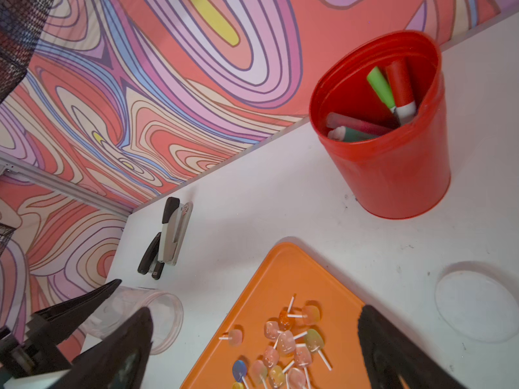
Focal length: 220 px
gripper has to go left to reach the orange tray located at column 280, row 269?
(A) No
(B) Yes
A
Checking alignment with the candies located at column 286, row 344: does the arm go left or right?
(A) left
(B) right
B
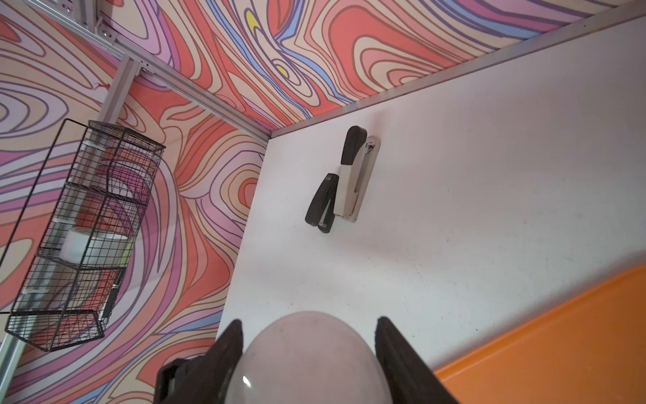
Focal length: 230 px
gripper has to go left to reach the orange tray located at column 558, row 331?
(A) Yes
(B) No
B
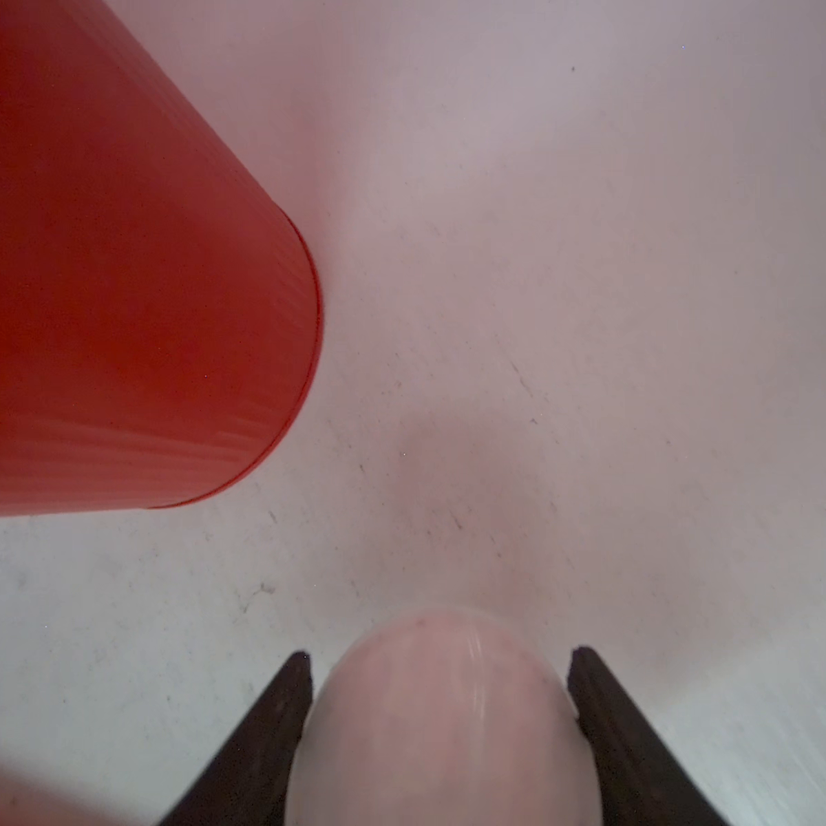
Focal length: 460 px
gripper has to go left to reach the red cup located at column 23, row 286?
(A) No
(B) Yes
B
